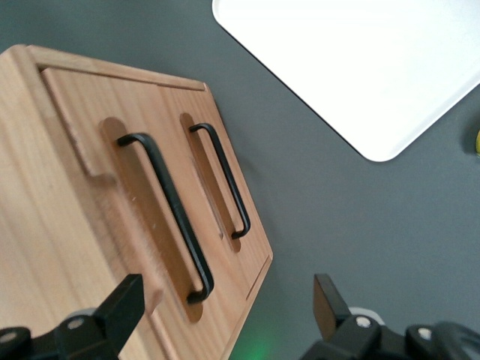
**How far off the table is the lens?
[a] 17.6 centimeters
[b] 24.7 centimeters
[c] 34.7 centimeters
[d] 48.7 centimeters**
d

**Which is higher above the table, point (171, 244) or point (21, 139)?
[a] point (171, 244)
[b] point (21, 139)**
b

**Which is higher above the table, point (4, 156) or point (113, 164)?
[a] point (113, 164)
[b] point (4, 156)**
b

